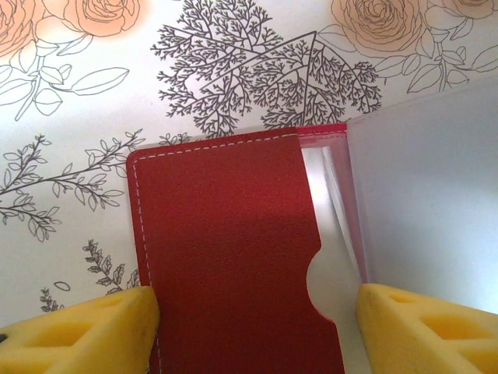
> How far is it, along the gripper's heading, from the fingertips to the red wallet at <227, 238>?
1.3 centimeters.
